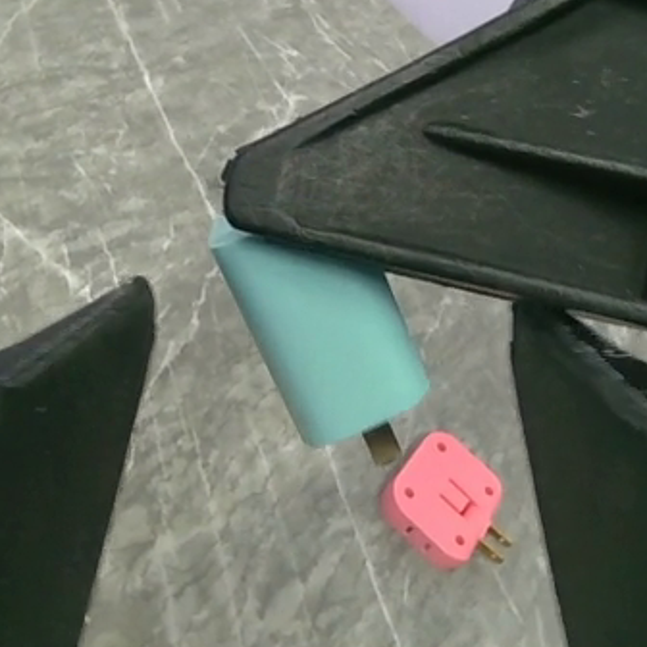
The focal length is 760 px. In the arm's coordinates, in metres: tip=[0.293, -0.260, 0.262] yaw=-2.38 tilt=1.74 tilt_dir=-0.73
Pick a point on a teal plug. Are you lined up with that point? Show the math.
Teal plug: at (320, 345)
Where the gripper would land if it went straight down: (329, 304)
Offset right in the picture ≈ -0.004 m
Offset up in the picture ≈ -0.017 m
Picture right, in the arm's axes = (cos(yaw), sin(yaw)) = (cos(-2.38), sin(-2.38)) = (-0.724, -0.690)
Picture up, in the arm's axes = (-sin(yaw), cos(yaw)) = (0.690, -0.724)
Move = offset right · picture right + offset up · picture up = -0.004 · (-0.724, -0.690) + (-0.017) · (0.690, -0.724) = (-0.009, 0.015) m
Target = tip + move = (0.293, -0.260) + (-0.009, 0.015) = (0.284, -0.245) m
Length of the move = √((-0.009)² + 0.015²) = 0.017 m
Lined up (within 0.02 m)? 0.017 < 0.02, so yes
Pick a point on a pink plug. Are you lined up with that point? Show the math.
Pink plug: at (447, 497)
Where the gripper would land if it went straight down: (329, 304)
Offset right in the picture ≈ 0.167 m
Offset up in the picture ≈ 0.114 m (measured in the arm's xy plane; from this camera angle, the point appears below the landing spot)
Picture right, in the arm's axes = (cos(yaw), sin(yaw)) = (cos(-2.38), sin(-2.38)) = (-0.724, -0.690)
Picture up, in the arm's axes = (-sin(yaw), cos(yaw)) = (0.690, -0.724)
Move = offset right · picture right + offset up · picture up = 0.167 · (-0.724, -0.690) + 0.114 · (0.690, -0.724) = (-0.042, -0.198) m
Target = tip + move = (0.293, -0.260) + (-0.042, -0.198) = (0.251, -0.458) m
Length of the move = √((-0.042)² + (-0.198)²) = 0.202 m
Lined up (within 0.02 m)? 0.202 ≥ 0.02, so no
